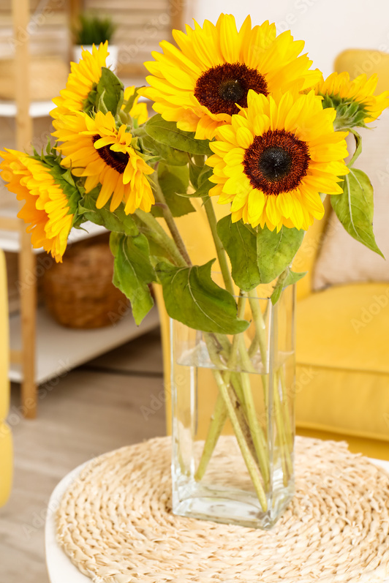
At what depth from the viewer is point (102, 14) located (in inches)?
102

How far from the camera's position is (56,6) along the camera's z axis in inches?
101

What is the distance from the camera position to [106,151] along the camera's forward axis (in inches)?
23.8

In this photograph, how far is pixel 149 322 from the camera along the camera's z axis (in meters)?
2.57

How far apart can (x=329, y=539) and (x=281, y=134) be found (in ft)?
1.36

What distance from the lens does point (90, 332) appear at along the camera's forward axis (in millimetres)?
2352

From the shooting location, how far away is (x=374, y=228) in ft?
5.03

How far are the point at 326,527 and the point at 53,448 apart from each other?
3.92 ft

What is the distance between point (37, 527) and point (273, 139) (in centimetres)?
119

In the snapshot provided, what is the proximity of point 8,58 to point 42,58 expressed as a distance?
0.16m

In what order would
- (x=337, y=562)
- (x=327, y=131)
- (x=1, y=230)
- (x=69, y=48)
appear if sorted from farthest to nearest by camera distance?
(x=69, y=48)
(x=1, y=230)
(x=337, y=562)
(x=327, y=131)

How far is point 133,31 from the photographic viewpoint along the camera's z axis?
8.44 ft

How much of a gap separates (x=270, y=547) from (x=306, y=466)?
0.19m

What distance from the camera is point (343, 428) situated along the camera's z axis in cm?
134

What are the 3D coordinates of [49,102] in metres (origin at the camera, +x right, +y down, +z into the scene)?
(-0.39, -0.51, 2.03)

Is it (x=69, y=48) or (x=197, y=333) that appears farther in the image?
(x=69, y=48)

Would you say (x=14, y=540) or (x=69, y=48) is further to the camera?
(x=69, y=48)

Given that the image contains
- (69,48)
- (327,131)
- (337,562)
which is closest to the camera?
(327,131)

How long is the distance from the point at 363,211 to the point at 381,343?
2.37ft

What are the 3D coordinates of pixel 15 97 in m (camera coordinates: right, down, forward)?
(-0.44, -0.48, 1.86)

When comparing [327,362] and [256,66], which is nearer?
[256,66]

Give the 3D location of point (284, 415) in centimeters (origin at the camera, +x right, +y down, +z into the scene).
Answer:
(9, 12, 76)

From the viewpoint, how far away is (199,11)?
2.47 meters
